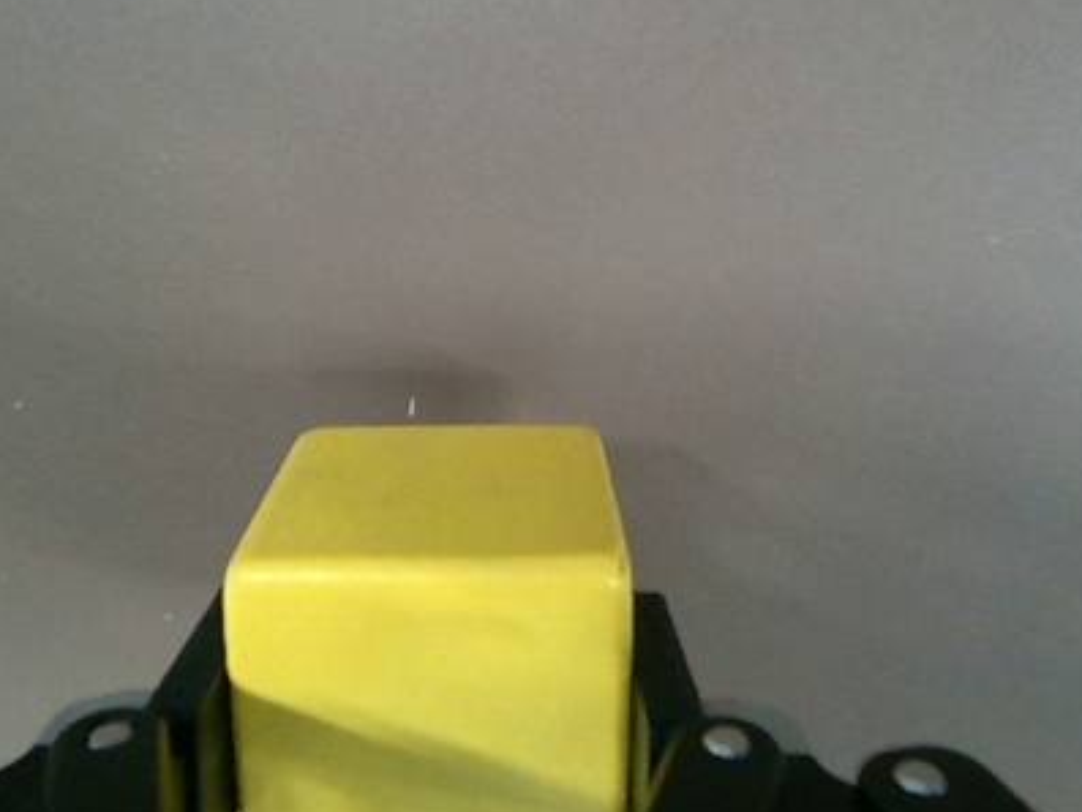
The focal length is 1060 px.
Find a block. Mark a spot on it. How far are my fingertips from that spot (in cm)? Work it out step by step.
Where the fingertips would meet: at (449, 649), depth ~ 16.4 cm
Block: at (431, 658), depth ~ 12.6 cm
Forward = object depth - fingertip depth = 12.6 - 16.4 = -3.8 cm
Right of the fingertips ~ 0.0 cm
Down from the fingertips ~ -1.3 cm
Total distance = sqrt(forward**2 + right**2 + down**2) = sqrt((-3.8)**2 + 0.0**2 + (-1.3)**2) = 4.0 cm
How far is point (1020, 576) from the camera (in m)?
0.204
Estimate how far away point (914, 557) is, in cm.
20.4
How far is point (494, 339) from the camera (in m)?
0.202
